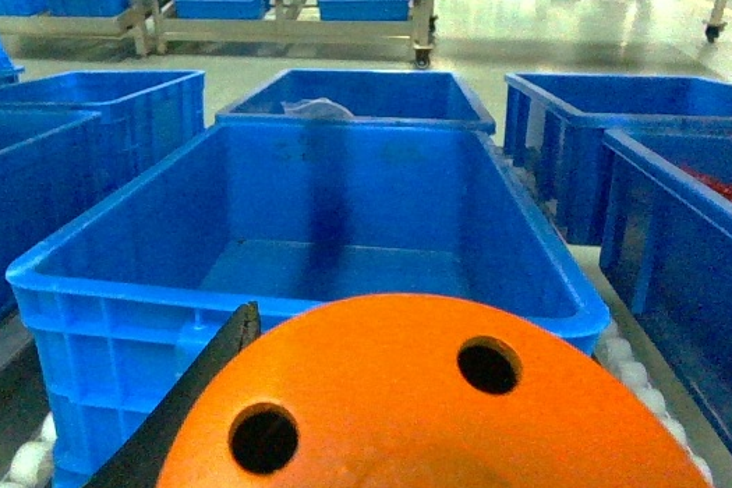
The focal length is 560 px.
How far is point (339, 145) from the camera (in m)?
0.676
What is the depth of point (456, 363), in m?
0.073
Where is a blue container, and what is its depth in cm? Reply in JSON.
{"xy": [293, 218], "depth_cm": 71.3}
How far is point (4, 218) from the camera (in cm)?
57.3
